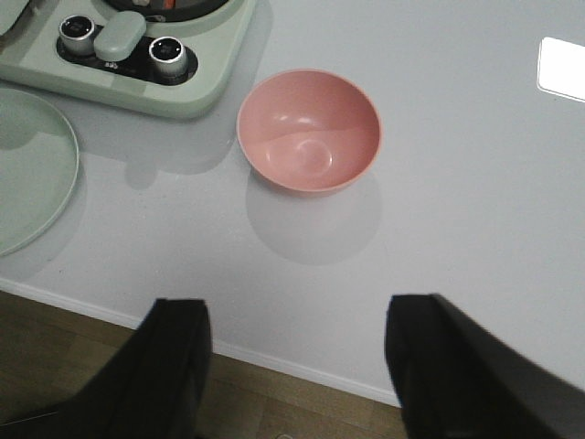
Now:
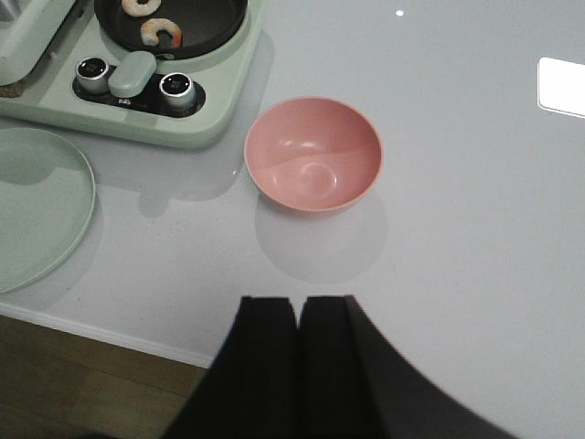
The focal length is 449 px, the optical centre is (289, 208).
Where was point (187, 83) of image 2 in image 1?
[179, 49]
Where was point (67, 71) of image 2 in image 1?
[50, 29]
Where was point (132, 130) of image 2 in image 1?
[120, 96]
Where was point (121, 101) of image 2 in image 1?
[107, 64]
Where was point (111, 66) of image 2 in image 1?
[97, 26]
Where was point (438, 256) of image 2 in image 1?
[431, 241]
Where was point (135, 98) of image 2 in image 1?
[123, 62]
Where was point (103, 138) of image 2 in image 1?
[89, 103]
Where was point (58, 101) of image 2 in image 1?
[41, 62]
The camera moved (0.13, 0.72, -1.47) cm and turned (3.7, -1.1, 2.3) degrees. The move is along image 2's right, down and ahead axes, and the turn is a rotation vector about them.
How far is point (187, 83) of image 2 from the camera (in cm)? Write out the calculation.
Match in image 1: (179, 49)
Lens distortion: small
With the camera's turn undone = (179, 49) rotated by (-3.7, 1.1, -2.3) degrees = (185, 86)
Disparity in y = 86 - 83 = 3 px, too small to triangulate
Depth ~ 43.8 cm
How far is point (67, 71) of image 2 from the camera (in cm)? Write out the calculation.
Match in image 1: (50, 29)
Lens distortion: small
With the camera's turn undone = (50, 29) rotated by (-3.7, 1.1, -2.3) degrees = (60, 73)
Disparity in x = 60 - 67 = -7 px, too small to triangulate
Depth ~ 46.3 cm
